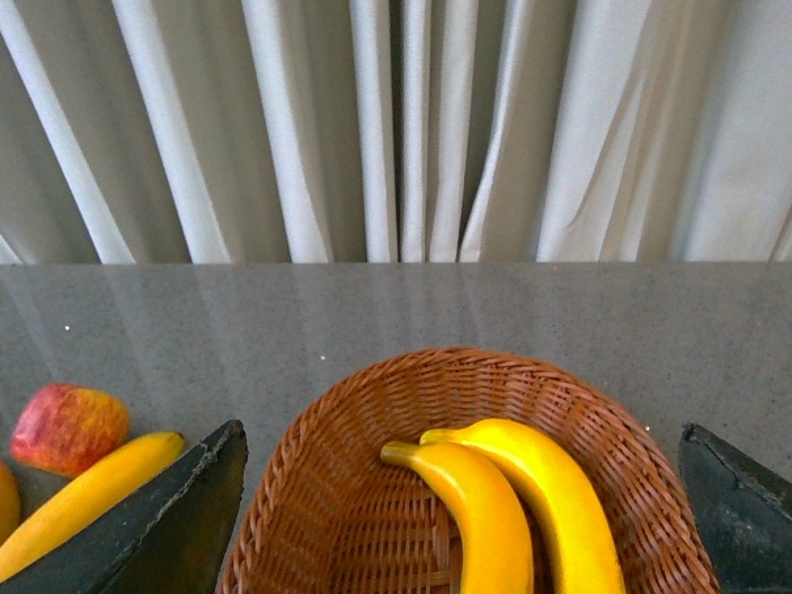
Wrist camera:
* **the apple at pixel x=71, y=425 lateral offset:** Left by 9.8 inches
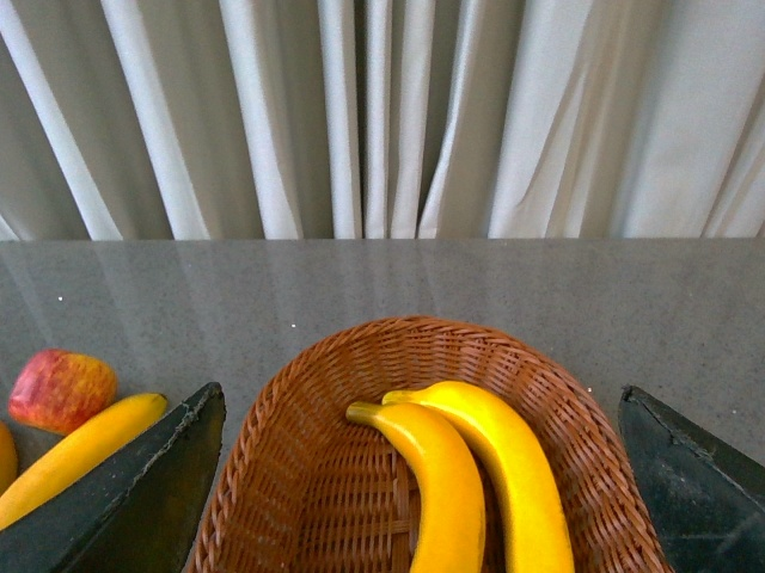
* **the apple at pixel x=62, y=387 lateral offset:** Left by 9.8 inches
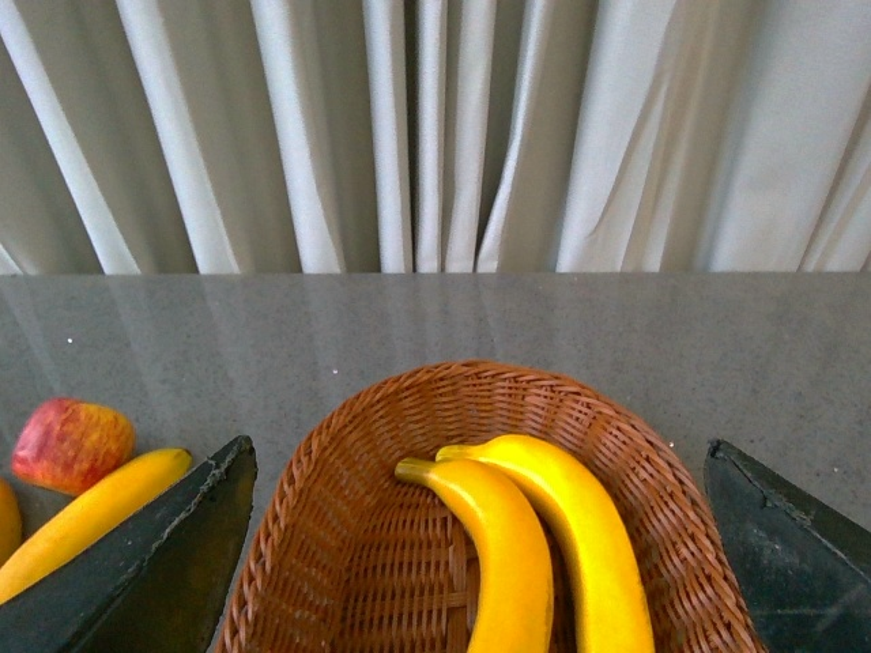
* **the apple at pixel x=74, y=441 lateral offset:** Left by 9.8 inches
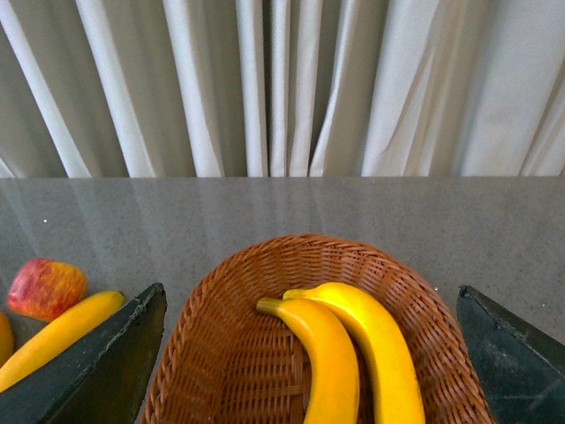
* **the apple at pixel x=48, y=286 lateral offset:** Left by 9.8 inches
